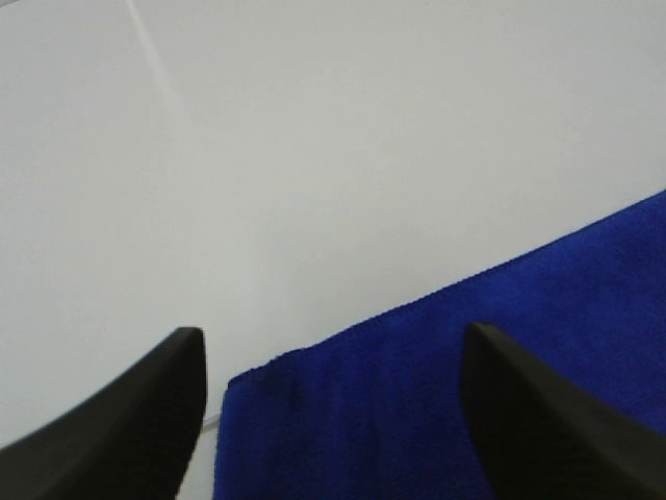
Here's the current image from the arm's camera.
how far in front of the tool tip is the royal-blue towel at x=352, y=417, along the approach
4.9 centimetres
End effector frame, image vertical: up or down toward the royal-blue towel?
Down
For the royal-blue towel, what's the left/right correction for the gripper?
0.8 centimetres right
